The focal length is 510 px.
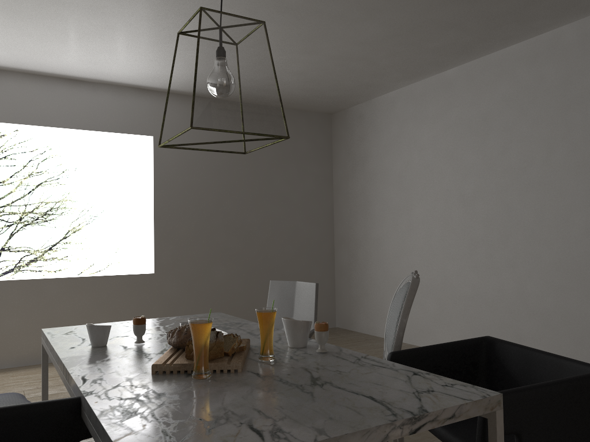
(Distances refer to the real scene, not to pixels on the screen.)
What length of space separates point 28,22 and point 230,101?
99.3 inches

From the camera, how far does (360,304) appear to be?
17.4ft

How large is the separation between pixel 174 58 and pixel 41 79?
3212mm

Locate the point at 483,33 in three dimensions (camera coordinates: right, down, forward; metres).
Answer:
(1.30, -1.30, 3.53)

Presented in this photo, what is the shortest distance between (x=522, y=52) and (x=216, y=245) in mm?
3091

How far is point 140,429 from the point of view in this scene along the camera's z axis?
1.05m

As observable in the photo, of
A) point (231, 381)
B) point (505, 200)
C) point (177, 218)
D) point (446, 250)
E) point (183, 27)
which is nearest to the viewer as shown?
point (231, 381)

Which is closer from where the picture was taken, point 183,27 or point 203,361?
point 203,361

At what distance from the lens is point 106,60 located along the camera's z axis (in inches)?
154

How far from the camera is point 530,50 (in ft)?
11.9

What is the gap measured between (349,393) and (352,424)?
21 centimetres

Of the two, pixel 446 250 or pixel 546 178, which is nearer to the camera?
pixel 546 178

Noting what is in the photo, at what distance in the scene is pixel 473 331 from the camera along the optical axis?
4.05 metres

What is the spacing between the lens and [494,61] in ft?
12.8

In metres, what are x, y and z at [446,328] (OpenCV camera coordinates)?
(1.27, 0.90, 4.29)

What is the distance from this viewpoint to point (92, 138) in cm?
481

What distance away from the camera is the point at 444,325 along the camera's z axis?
4311mm

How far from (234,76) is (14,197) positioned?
3776 mm

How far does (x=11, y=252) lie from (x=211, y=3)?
113 inches

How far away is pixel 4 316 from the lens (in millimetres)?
4033

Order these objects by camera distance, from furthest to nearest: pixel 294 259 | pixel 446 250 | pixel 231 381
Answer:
pixel 294 259
pixel 446 250
pixel 231 381

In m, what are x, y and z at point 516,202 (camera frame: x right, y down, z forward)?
(1.62, -0.14, 3.73)

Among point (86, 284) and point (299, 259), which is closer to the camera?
point (86, 284)
